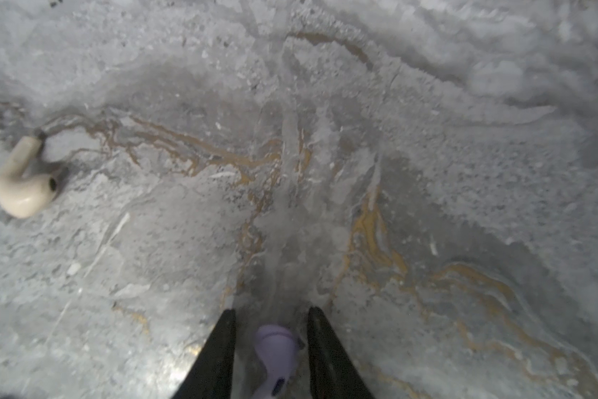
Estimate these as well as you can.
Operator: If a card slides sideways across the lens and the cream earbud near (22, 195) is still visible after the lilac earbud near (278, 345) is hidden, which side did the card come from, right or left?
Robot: Right.
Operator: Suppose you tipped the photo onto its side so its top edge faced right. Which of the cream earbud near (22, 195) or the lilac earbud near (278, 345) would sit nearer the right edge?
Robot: The cream earbud.
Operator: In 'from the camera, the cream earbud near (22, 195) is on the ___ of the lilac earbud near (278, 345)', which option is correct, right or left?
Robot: Left.
